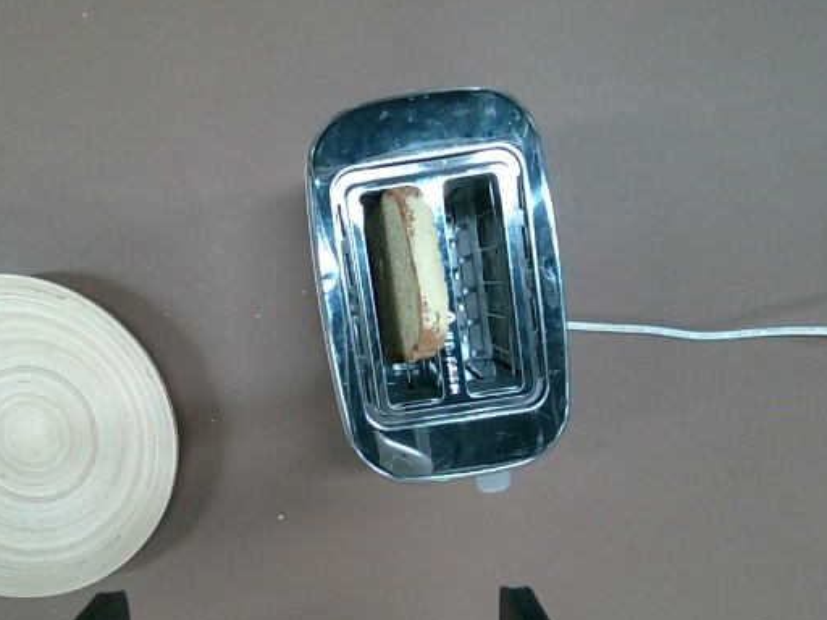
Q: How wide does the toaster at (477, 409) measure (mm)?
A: 155 mm
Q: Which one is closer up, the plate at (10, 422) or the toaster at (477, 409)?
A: the toaster
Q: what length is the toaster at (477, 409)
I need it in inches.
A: 9.6 in
